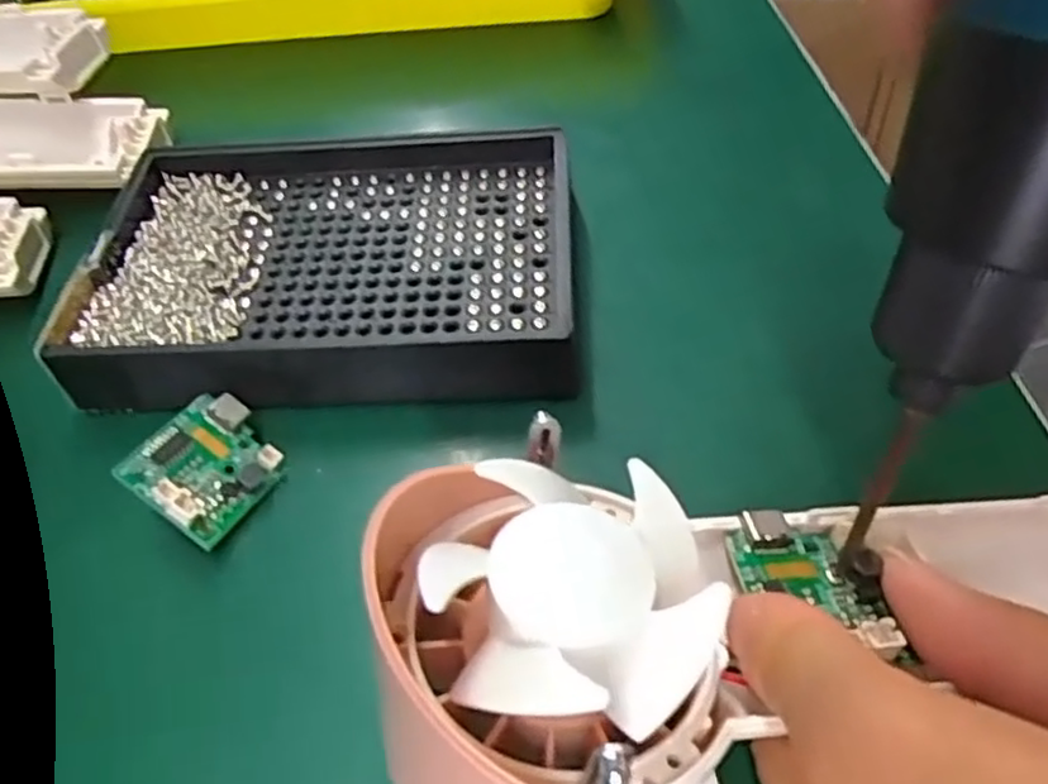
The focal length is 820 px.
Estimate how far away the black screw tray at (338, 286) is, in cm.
23.0
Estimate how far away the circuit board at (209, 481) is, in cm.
19.7
